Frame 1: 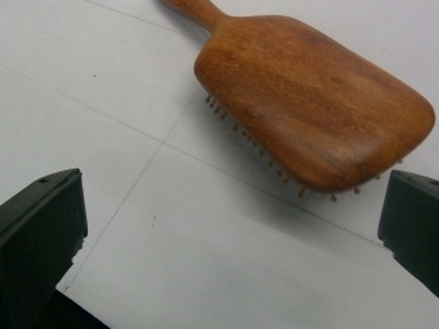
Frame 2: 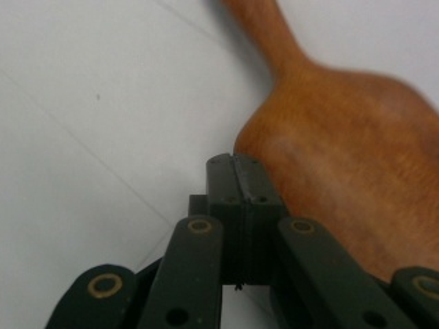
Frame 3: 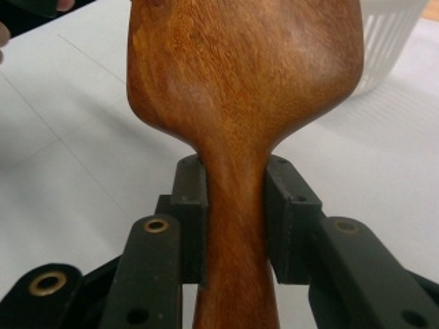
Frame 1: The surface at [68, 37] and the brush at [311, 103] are 21.4 cm apart.
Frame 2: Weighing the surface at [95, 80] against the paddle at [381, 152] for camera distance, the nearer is the paddle at [381, 152].
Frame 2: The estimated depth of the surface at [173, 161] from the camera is 15.5 cm.
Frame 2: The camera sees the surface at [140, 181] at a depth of 15.4 cm.
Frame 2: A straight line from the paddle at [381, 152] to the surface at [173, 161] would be 9.4 cm long.
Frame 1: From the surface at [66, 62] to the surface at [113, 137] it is 8.6 cm.
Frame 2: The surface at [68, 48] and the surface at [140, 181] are 9.3 cm apart.
